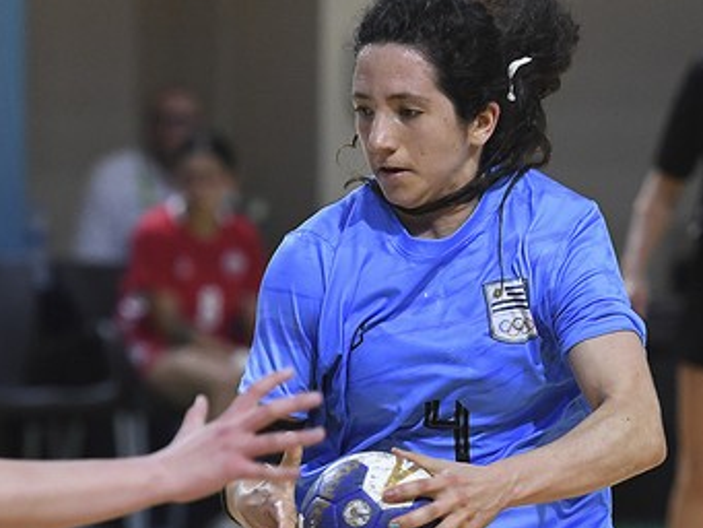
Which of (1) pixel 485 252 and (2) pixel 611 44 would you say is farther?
(2) pixel 611 44

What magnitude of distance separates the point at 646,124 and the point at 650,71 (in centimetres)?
29

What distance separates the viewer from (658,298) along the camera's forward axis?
23.5 m

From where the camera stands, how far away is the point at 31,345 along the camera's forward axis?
19.9 meters

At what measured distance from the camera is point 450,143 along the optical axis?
6987mm

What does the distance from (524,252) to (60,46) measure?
17.8 meters

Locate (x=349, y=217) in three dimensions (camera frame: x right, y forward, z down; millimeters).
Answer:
(-3, 7154, -68)

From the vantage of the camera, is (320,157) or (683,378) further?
(320,157)

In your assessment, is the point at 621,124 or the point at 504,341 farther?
the point at 621,124

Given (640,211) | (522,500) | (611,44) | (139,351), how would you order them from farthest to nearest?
1. (611,44)
2. (139,351)
3. (640,211)
4. (522,500)

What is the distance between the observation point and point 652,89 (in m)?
26.0

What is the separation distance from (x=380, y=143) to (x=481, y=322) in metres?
0.29

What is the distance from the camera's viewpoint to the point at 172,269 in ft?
63.3

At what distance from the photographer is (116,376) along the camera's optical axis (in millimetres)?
18964

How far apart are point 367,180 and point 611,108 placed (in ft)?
61.2

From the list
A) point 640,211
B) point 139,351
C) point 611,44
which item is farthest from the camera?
point 611,44

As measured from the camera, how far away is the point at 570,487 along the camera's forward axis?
6274 mm

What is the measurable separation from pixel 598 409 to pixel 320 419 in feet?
2.25

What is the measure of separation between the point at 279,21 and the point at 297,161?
2.52 ft

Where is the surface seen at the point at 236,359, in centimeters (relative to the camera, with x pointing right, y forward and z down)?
(-45, 1906, 37)

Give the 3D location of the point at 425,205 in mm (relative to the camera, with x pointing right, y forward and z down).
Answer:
(107, 7045, -85)

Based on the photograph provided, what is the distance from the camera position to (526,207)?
707cm

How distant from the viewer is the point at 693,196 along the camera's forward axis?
25.5 m
